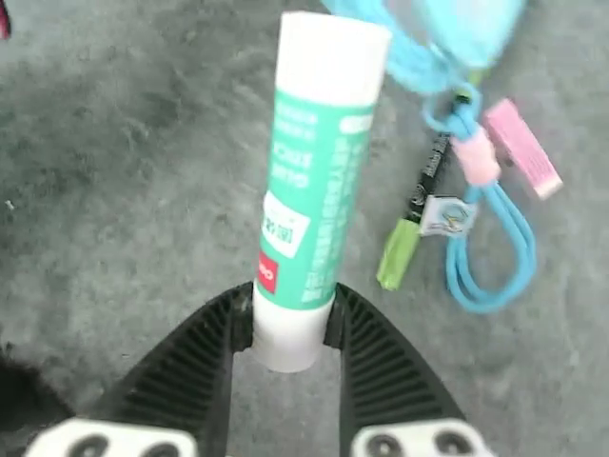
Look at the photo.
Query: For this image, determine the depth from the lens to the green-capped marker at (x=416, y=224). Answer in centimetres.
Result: 24.4 centimetres.
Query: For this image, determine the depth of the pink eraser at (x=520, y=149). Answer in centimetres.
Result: 24.8 centimetres.
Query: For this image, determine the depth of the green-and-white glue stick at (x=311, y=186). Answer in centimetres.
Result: 9.3 centimetres.
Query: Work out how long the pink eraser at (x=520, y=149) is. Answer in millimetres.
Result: About 60 millimetres, I think.
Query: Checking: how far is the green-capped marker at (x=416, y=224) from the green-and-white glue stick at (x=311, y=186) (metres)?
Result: They're about 0.162 metres apart.
